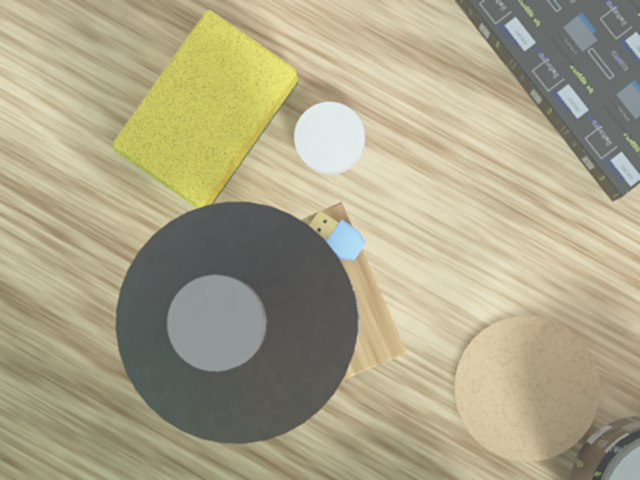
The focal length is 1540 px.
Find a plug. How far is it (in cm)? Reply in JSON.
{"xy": [339, 236], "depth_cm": 78.5}
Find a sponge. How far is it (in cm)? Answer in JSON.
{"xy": [206, 111], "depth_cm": 93.7}
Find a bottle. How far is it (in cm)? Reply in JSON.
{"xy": [236, 322], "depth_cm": 48.1}
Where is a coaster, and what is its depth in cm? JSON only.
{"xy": [527, 388], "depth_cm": 95.5}
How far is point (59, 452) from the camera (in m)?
0.966
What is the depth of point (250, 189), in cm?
97.1
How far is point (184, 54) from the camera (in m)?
0.939
